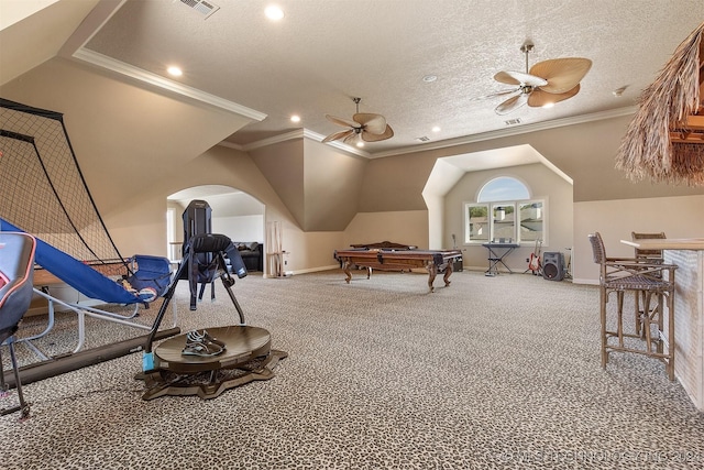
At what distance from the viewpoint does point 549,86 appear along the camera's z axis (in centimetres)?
351

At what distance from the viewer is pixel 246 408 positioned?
2.17 metres

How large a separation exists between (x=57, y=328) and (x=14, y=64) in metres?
3.07

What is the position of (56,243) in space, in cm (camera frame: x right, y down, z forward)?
(-468, 14, 515)

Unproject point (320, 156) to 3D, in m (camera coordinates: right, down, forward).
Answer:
(-0.77, -1.91, 7.95)

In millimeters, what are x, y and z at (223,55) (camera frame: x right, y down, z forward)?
(-1574, -2202, 3996)

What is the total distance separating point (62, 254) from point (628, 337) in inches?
207

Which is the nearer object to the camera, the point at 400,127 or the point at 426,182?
the point at 400,127

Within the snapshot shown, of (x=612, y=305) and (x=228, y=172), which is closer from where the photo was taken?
(x=612, y=305)

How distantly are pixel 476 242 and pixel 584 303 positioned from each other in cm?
472

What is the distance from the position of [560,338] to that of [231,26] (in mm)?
4811

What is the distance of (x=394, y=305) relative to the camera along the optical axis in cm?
520

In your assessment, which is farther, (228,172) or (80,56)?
(228,172)

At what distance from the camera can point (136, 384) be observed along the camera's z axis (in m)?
2.54

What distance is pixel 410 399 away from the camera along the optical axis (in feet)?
7.43

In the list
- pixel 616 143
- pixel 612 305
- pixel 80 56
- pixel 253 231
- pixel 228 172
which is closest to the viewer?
pixel 80 56

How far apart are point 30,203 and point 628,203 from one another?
10249 mm

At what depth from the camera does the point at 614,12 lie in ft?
10.8

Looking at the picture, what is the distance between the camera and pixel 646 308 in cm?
280

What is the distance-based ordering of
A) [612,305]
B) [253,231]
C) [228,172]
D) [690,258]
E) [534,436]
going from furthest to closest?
1. [253,231]
2. [228,172]
3. [612,305]
4. [690,258]
5. [534,436]

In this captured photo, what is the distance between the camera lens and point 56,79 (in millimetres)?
3871

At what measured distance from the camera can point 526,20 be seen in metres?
3.41

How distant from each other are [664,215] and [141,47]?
8.91m
